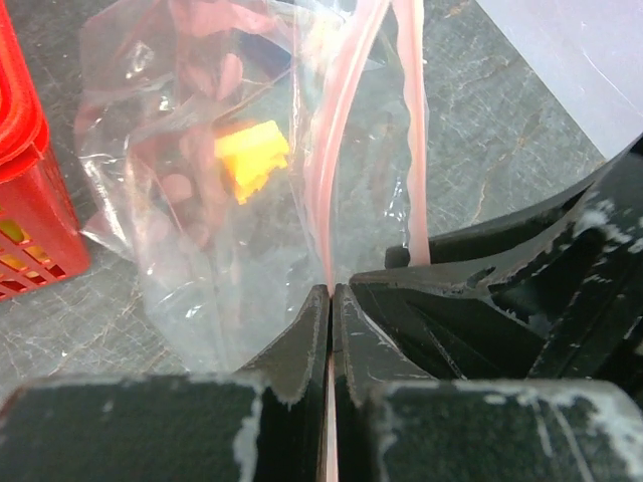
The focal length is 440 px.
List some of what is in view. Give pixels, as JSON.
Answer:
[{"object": "zipper", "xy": [331, 121]}]

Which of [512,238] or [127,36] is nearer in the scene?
[512,238]

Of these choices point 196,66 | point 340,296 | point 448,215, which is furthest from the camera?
point 448,215

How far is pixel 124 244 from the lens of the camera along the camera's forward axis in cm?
38.8

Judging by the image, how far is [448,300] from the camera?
0.125 metres

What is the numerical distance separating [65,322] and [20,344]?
0.034 metres

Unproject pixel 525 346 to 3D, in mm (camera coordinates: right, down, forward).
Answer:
(53, 27, 110)

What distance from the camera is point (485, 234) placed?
0.144m

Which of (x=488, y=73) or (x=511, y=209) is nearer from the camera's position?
(x=511, y=209)

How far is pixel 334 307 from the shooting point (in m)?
0.124

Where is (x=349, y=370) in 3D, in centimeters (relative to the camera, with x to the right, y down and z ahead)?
(0.5, 2.4, 8.0)

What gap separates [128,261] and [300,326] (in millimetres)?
324

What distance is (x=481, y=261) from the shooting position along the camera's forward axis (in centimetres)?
12.8

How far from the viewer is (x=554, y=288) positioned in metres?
0.094

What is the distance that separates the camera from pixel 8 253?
0.264 meters

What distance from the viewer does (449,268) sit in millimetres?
136

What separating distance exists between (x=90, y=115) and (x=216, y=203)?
0.153 m

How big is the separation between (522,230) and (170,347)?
1.038 ft
